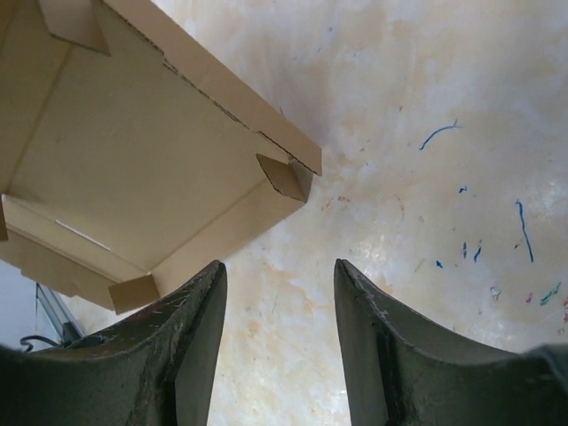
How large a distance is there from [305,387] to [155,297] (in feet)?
0.57

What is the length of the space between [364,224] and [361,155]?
0.04 metres

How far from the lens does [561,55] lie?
13.7 cm

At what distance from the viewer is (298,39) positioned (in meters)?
0.23

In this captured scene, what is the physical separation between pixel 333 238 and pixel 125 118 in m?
0.14

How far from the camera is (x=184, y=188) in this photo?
0.903ft

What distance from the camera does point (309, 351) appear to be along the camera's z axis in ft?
0.78

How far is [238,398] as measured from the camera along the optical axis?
0.29 meters

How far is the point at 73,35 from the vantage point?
6.21 inches

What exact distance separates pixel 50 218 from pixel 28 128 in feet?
0.33

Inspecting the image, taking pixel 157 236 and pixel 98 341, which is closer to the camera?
pixel 98 341

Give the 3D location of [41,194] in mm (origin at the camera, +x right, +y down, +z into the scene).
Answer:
(-184, -14, 292)

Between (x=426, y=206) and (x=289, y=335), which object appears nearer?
(x=426, y=206)

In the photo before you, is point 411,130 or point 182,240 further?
point 182,240

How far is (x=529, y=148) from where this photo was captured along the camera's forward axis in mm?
146

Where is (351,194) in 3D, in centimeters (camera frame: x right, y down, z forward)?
(3.7, -1.0, 20.8)

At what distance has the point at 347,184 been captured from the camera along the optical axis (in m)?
0.21
